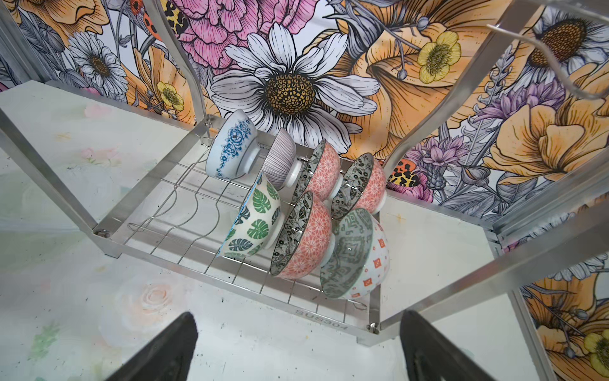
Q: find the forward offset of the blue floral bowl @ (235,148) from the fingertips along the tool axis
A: 26.1 cm
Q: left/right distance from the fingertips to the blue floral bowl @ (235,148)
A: 9.1 cm left
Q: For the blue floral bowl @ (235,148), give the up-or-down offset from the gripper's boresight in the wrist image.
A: 0.9 cm up
